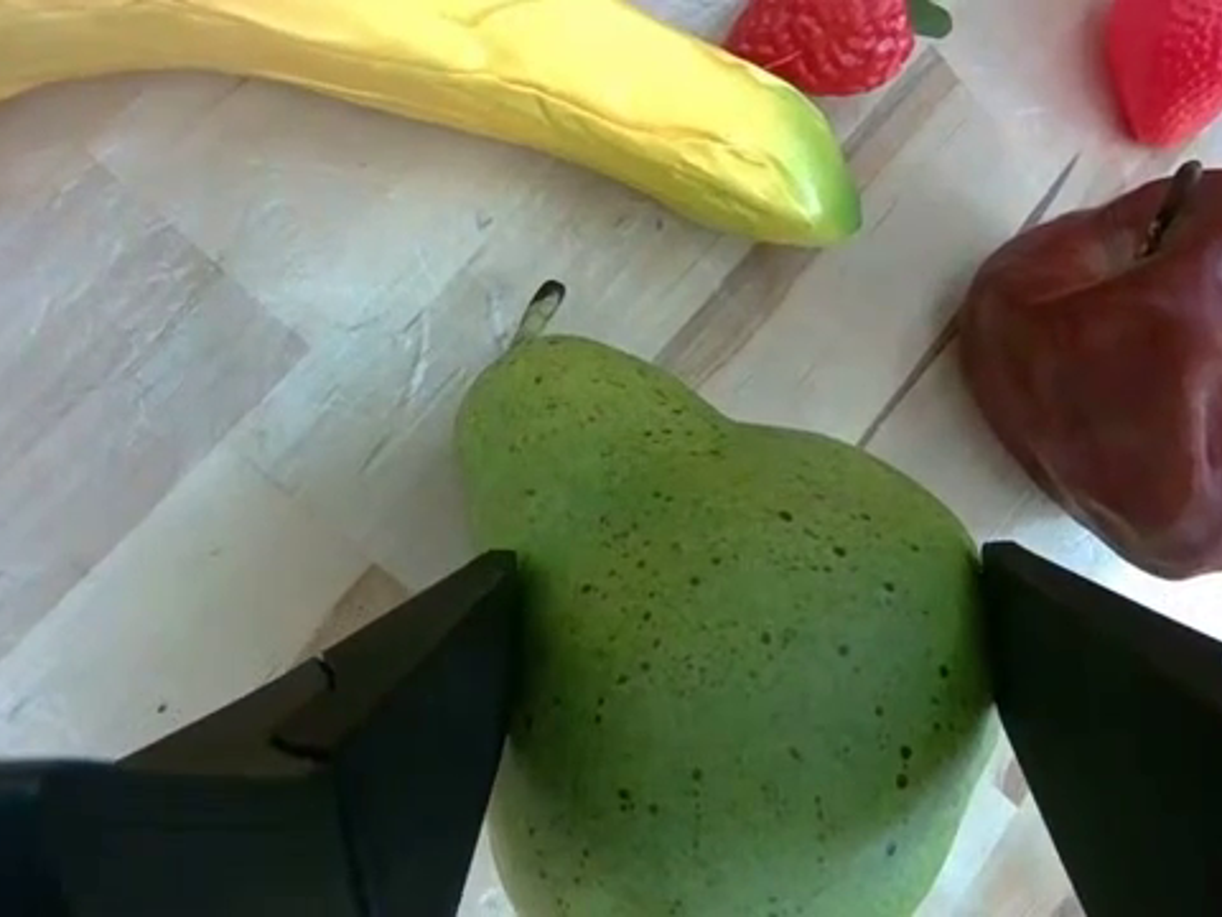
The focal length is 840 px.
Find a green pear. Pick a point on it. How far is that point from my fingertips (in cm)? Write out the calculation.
Where the fingertips would meet: pixel (768, 596), depth ≈ 10.9 cm
Green pear: pixel (731, 648), depth ≈ 8.8 cm
Ahead = object depth - fingertip depth = 8.8 - 10.9 = -2.1 cm
Right of the fingertips ≈ -0.6 cm
Down from the fingertips ≈ 0.2 cm
Total distance = √(ahead² + right² + down²) = √((-2.1)² + (-0.6)² + 0.2²) = 2.2 cm
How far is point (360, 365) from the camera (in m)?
0.14
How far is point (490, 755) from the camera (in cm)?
9.0
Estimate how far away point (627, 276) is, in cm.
15.5
